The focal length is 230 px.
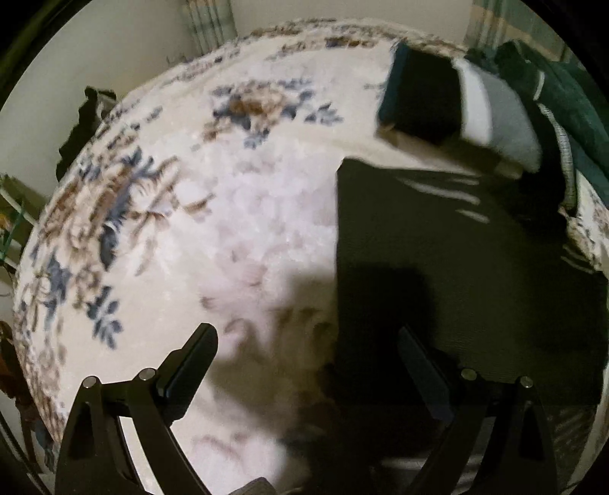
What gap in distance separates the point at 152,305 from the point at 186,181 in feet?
0.49

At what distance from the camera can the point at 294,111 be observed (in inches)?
11.73

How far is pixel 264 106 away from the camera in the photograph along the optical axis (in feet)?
1.01

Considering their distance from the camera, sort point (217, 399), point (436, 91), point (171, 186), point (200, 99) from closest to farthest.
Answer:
point (217, 399) → point (436, 91) → point (171, 186) → point (200, 99)

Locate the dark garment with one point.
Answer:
[457, 248]

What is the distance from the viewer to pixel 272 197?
0.755ft

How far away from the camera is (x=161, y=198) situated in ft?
0.79

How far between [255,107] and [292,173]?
0.17m

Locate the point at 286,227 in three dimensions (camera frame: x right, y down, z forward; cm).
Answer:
(-2.0, -2.8, 21.5)

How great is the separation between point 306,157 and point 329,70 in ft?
0.96

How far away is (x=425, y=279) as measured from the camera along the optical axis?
6.09 inches

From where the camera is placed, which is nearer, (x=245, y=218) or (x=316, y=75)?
(x=245, y=218)

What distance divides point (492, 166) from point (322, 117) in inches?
9.20

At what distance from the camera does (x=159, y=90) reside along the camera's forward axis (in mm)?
414

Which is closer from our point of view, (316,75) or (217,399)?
(217,399)

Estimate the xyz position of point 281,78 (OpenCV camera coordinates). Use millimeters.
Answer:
(-51, -345, 355)

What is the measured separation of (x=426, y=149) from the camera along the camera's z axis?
21.6 centimetres

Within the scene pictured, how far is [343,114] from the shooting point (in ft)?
0.96
